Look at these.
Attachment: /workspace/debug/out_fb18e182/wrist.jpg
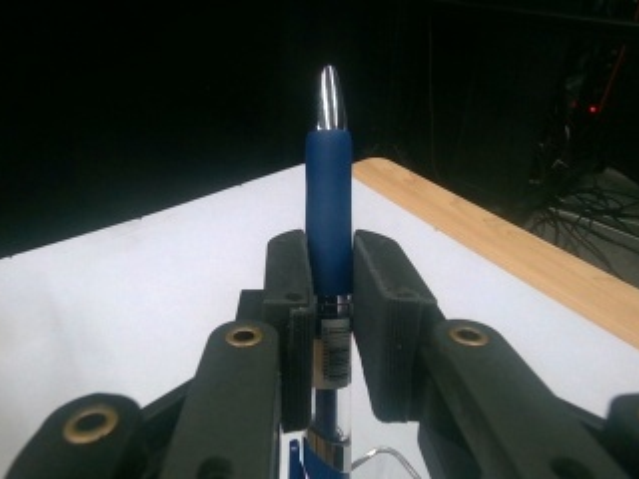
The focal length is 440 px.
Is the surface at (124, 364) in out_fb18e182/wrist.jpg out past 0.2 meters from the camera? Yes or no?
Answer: yes
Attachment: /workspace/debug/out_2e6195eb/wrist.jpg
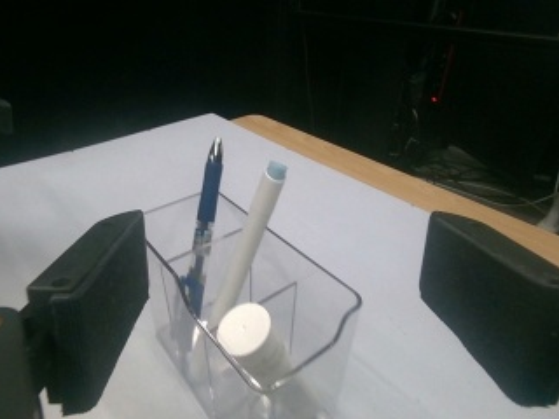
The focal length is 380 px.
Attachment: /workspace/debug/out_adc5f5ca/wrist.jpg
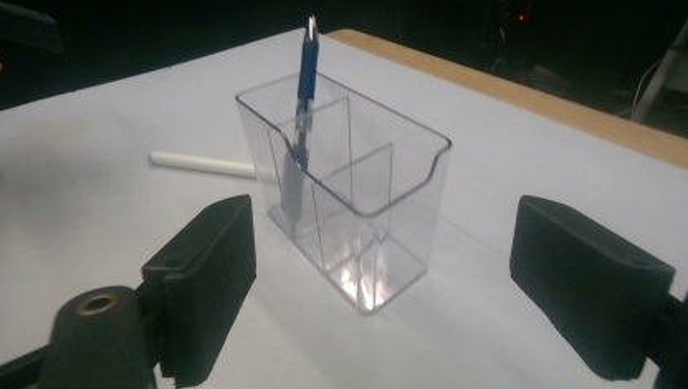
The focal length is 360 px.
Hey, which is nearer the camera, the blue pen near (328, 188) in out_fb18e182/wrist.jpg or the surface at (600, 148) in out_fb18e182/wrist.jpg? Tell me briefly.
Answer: Going with the blue pen near (328, 188) in out_fb18e182/wrist.jpg.
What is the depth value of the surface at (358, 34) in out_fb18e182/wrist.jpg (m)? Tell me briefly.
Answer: Around 1.010 meters.
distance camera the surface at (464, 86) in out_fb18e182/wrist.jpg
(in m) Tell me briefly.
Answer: 1.616 meters.
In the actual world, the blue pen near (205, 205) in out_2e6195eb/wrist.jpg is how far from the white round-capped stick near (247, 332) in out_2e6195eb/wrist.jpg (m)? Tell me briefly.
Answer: Roughly 0.094 meters.
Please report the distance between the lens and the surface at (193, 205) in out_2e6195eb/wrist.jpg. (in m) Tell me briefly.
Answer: 0.241 meters or so.
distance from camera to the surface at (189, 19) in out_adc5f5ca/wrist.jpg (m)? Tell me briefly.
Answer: About 0.684 meters.
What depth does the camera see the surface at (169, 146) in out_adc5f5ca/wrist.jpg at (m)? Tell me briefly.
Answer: Maybe 0.375 meters.
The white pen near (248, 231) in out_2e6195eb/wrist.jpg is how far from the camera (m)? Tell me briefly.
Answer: Looks like 0.212 meters.
